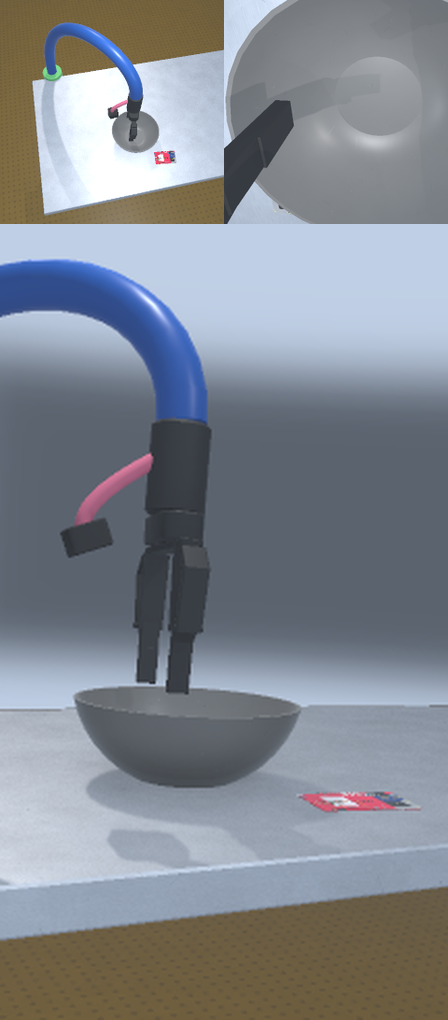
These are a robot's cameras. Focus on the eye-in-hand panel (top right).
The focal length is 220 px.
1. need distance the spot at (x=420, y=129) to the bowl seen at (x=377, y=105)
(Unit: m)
0.047 m
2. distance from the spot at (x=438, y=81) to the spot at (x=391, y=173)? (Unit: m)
0.098 m
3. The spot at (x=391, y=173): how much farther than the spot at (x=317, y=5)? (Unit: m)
0.086 m
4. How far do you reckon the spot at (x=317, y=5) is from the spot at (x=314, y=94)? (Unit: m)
0.090 m
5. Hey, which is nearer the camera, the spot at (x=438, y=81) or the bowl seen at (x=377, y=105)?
the spot at (x=438, y=81)
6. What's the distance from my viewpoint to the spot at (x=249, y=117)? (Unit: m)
0.174 m
